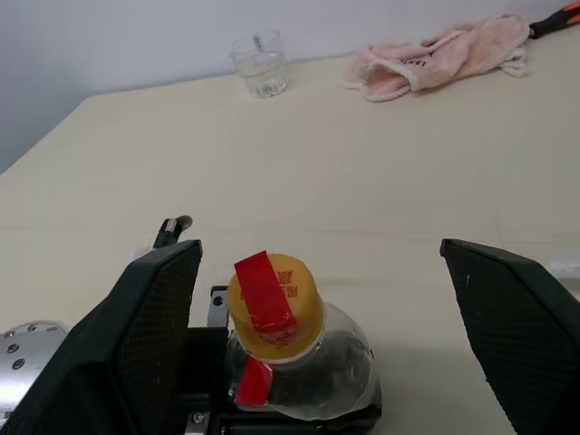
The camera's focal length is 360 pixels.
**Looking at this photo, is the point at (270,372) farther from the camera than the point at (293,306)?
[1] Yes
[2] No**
1

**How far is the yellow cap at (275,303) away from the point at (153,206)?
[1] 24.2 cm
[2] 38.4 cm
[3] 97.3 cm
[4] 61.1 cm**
2

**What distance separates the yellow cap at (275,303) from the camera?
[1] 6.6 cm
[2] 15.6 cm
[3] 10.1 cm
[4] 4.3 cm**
3

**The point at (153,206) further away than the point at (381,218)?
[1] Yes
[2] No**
1

